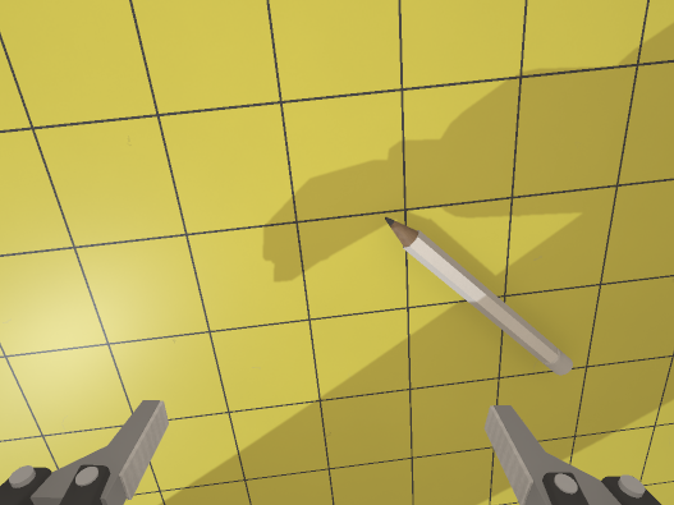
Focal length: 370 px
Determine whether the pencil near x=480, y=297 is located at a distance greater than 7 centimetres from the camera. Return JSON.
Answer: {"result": true}
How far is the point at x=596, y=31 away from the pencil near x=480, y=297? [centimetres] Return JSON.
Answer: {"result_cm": 10.2}
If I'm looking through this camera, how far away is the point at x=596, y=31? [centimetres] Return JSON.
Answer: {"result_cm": 13.5}
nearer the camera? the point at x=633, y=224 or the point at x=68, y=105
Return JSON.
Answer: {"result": "point at x=68, y=105"}
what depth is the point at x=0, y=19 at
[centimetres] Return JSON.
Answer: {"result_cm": 11.7}
